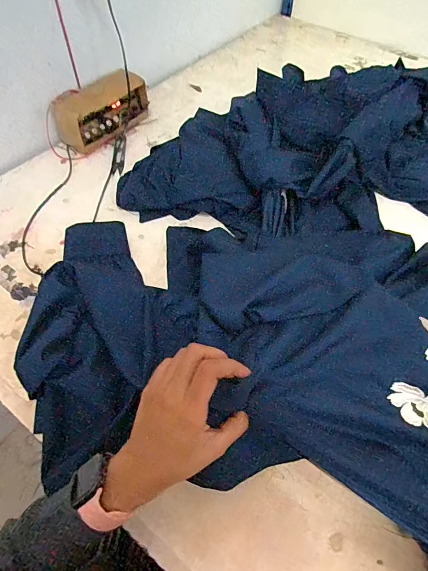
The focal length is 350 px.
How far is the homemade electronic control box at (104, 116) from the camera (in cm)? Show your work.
Edges: (56, 130), (146, 92)
Real span ≈ 19.4 cm
Span in the image = sqrt((146 - 56)^2 + (130 - 92)^2) = 98 px
Distance from the camera = focal length * real span / span in the image = 350 * 19.4 / 98 = 69.3 cm
